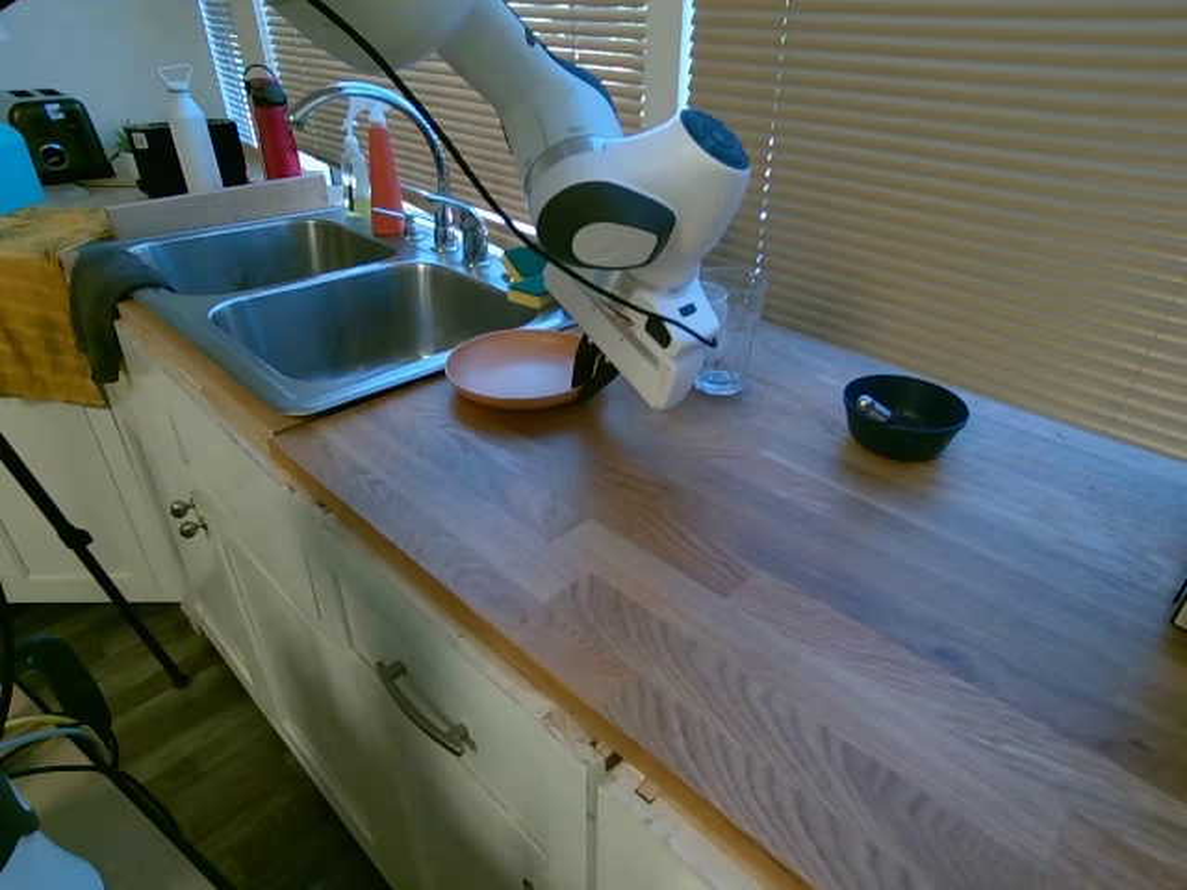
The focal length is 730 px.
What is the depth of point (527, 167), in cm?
57.6
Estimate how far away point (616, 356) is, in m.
0.731
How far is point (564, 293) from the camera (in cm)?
75.2
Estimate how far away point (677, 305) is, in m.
0.658
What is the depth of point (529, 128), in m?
0.581
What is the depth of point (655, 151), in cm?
54.7
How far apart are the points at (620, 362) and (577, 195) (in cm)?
22.3
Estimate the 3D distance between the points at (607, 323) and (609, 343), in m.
0.021
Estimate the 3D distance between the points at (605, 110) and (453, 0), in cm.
21.1
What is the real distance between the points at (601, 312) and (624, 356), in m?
0.049
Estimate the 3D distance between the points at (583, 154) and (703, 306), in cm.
19.3
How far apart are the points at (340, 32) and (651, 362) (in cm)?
39.3
